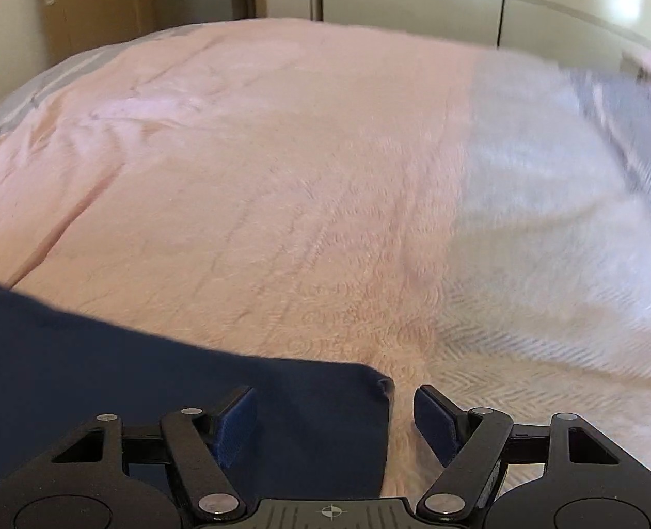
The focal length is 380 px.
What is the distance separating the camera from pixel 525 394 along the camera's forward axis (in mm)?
134

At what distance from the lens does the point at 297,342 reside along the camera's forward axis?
6.18 inches

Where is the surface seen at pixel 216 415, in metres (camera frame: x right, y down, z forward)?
(-0.030, 0.040, 0.095)

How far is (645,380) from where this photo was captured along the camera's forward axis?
0.127 m

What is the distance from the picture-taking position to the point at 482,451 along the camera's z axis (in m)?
0.070

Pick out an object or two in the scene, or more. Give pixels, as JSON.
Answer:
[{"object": "wooden door", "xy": [73, 4]}, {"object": "bare bedspread", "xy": [280, 175]}]

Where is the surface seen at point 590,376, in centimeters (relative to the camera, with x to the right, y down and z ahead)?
(11.7, 4.7, 13.5)

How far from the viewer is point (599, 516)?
0.133 ft

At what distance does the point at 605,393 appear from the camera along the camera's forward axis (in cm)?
12.7

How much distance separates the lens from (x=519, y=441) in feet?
0.257

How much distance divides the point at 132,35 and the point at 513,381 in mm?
2303

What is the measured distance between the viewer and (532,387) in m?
0.135

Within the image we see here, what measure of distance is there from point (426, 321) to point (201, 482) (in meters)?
0.124

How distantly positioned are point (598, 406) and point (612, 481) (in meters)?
0.100

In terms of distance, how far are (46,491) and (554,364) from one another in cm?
17.8
